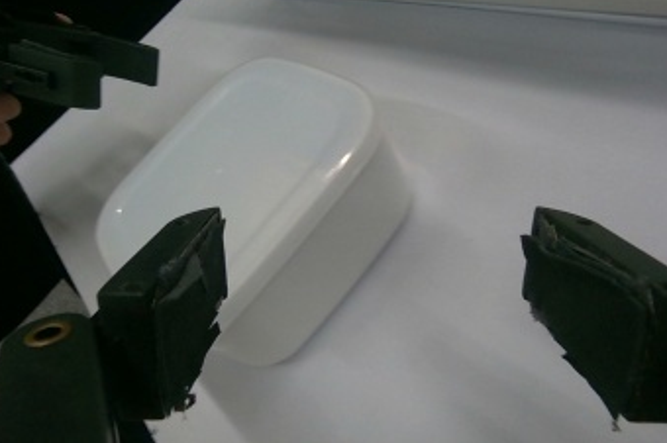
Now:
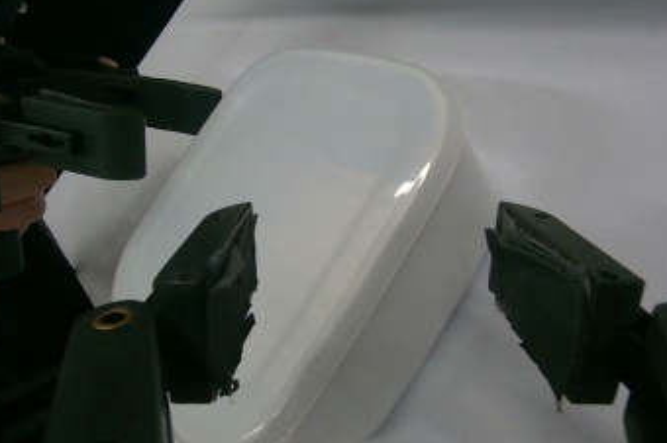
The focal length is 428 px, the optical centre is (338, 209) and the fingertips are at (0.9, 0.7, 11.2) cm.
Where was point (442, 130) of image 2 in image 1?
[364, 132]
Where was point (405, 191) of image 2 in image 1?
[328, 174]
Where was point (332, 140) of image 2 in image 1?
[288, 129]
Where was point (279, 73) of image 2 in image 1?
[258, 74]
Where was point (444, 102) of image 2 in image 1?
[371, 113]
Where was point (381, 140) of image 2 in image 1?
[321, 134]
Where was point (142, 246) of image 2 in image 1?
[121, 202]
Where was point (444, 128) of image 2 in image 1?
[366, 131]
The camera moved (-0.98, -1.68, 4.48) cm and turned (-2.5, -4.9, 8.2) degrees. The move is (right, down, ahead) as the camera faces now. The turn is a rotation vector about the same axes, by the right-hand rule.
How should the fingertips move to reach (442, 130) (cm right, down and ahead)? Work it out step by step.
Same point in image 1: (364, 132)
Lens distortion: small
With the camera's turn undone = (364, 132) rotated by (2.5, 4.9, -8.2) degrees = (388, 106)
Disparity in x = 388 - 442 = -54 px
Pixels from centre = 388 - 338 = 50 px
Depth = (focal length · move right - pixels from centre · move ahead) / disparity = (428 · (-0.98) - 50 · 4.48) / (-54) = (-419.44 - 224) / (-54) = -643.44 / (-54) = 11.9 cm
Right of the camera = (x - centre x) · depth / focal length = (442 - 338) · 11.9 / 428 = 2.9 cm
Down from the camera = (y - centre y) · depth / focal length = (130 - 209) · 11.9 / 428 = -2.2 cm
From the fingertips = (right, down, depth) - fingertips = (2.9, -2.2, 11.9) - (0.9, 0.7, 11.2) = (2.0, -2.9, 0.7) cm
Would closing now pinch that exact spot? no
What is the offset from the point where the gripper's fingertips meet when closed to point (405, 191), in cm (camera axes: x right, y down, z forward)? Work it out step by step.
Same point in image 1: (328, 174)
Lens distortion: small
With the camera's turn undone = (328, 174) rotated by (2.5, 4.9, -8.2) degrees = (358, 154)
Disparity in x = 358 - 405 = -47 px
Pixels from centre = 358 - 338 = 20 px
Depth = (focal length · move right - pixels from centre · move ahead) / disparity = (428 · (-0.98) - 20 · 4.48) / (-47) = (-419.44 - 89.6) / (-47) = -509.04 / (-47) = 10.8 cm
Right of the camera = (x - centre x) · depth / focal length = (405 - 338) · 10.8 / 428 = 1.7 cm
Down from the camera = (y - centre y) · depth / focal length = (191 - 209) · 10.8 / 428 = -0.5 cm
From the fingertips = (right, down, depth) - fingertips = (1.7, -0.5, 10.8) - (0.9, 0.7, 11.2) = (0.8, -1.2, -0.4) cm
Would closing now pinch that exact spot? maybe
